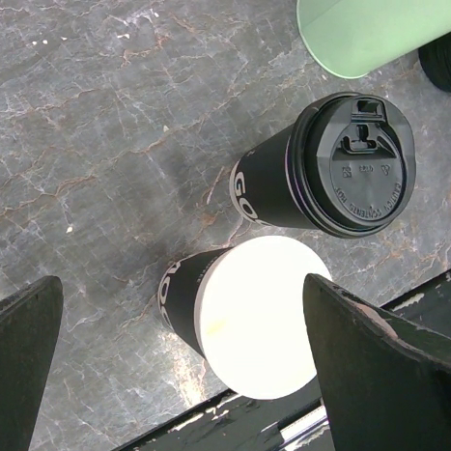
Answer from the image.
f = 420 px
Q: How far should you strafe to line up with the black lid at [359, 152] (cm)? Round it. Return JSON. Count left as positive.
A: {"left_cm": -11}
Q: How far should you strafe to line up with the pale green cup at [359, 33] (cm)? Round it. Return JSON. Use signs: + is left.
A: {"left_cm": -14}
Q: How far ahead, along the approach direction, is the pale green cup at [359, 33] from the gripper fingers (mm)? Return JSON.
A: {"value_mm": 256}
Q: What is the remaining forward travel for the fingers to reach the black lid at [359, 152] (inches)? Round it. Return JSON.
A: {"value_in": 4}
